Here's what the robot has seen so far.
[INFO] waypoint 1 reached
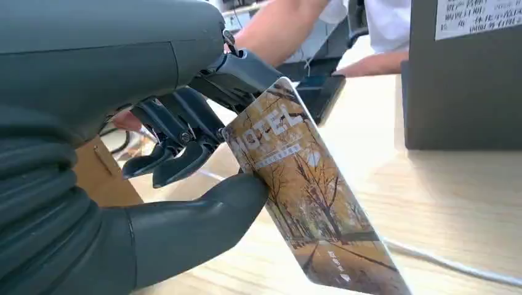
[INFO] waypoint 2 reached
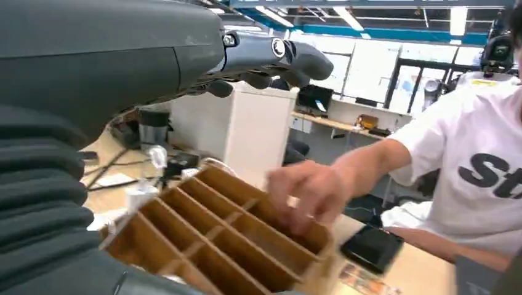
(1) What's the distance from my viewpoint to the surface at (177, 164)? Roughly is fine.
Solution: 67 cm
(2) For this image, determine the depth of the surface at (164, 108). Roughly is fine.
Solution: 75 cm
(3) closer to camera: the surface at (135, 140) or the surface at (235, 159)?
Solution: The surface at (235, 159)
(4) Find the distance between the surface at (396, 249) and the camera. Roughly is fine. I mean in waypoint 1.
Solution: 20 cm
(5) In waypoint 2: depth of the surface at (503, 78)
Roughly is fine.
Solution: 138 cm
